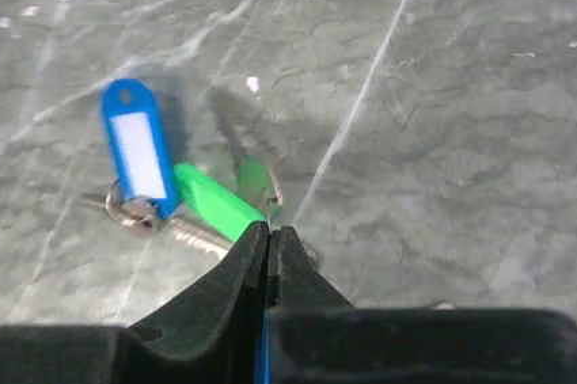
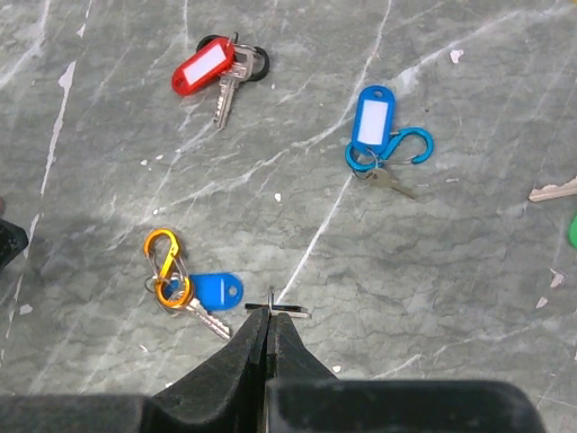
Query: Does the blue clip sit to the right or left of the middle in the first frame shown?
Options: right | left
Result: left
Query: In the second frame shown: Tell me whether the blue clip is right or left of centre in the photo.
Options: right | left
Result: right
